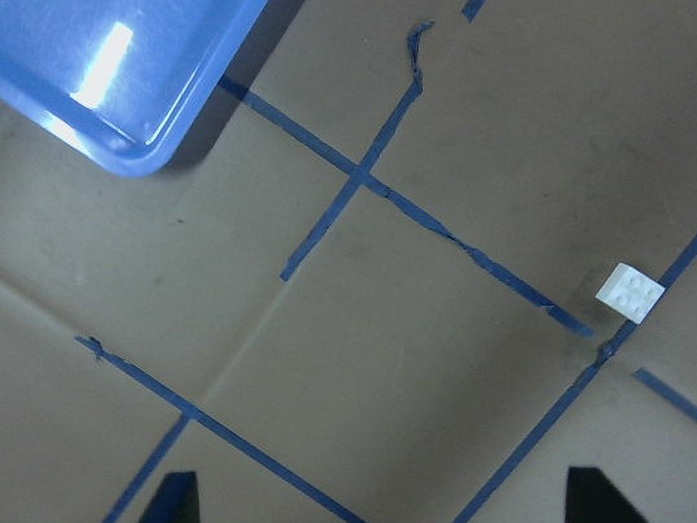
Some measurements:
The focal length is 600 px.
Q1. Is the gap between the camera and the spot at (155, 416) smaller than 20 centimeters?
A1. No.

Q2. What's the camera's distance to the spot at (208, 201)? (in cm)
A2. 46.7

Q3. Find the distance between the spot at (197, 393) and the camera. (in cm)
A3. 49.8

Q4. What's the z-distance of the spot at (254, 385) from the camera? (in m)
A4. 0.494

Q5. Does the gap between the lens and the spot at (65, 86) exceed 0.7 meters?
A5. No.

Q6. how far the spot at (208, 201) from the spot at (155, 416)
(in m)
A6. 0.190

